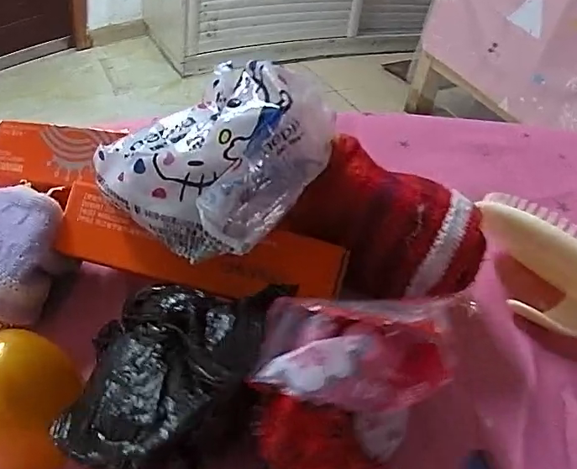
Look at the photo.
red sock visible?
yep
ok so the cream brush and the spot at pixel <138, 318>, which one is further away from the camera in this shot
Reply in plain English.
My answer is the cream brush.
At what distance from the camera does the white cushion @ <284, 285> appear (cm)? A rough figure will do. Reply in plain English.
I can't see the white cushion here.
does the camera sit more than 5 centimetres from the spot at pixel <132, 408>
yep
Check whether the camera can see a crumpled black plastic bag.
yep
